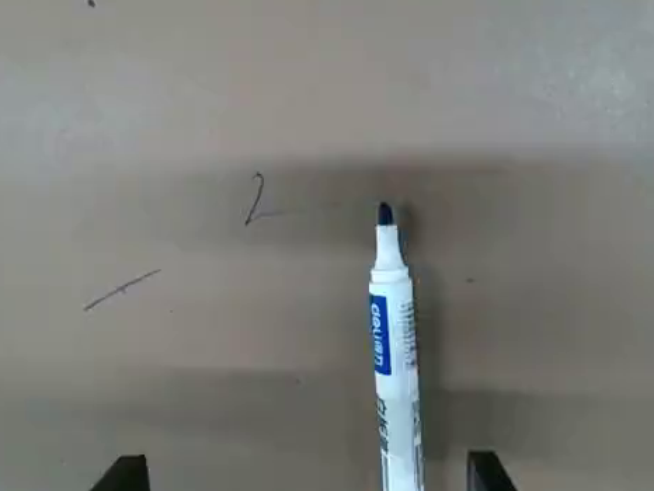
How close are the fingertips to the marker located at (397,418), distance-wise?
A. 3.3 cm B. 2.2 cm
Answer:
A
